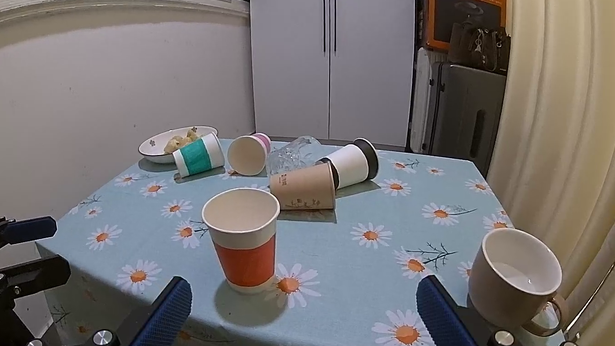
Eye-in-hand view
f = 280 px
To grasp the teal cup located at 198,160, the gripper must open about 6.3 cm.
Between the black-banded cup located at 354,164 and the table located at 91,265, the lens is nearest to the table.
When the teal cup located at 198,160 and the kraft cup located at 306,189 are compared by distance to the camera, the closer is the kraft cup.
